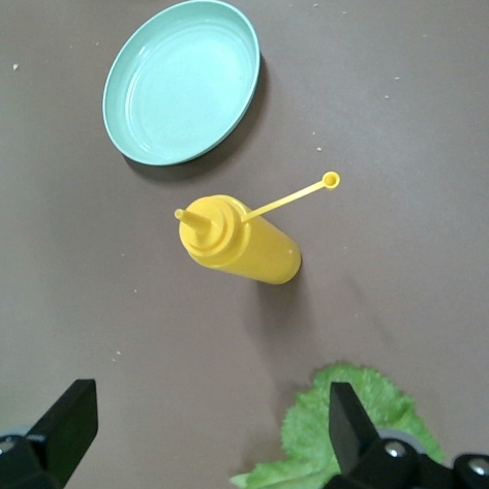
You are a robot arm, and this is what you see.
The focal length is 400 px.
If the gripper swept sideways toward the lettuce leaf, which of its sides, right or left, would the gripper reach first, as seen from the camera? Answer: left
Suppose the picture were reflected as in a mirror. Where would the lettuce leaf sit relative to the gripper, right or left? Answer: left
